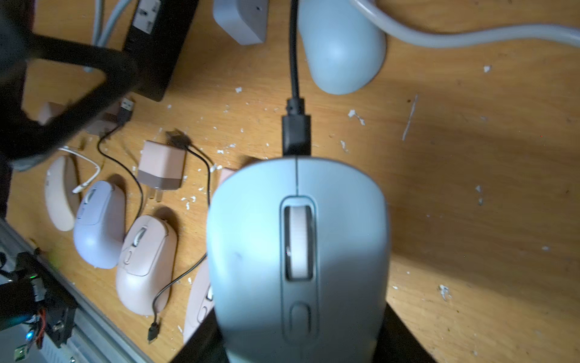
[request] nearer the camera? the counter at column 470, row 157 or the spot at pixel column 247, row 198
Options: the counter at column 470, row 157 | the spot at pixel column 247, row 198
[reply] the spot at pixel column 247, row 198
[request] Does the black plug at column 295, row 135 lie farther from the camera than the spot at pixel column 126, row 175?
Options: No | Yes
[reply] No
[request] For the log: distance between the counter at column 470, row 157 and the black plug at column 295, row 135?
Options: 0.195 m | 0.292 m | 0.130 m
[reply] 0.130 m
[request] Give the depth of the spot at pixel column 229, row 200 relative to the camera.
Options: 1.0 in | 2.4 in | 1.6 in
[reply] 2.4 in
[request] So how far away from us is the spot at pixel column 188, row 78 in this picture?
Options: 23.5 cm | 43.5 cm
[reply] 23.5 cm
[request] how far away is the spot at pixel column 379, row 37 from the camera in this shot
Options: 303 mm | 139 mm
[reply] 139 mm
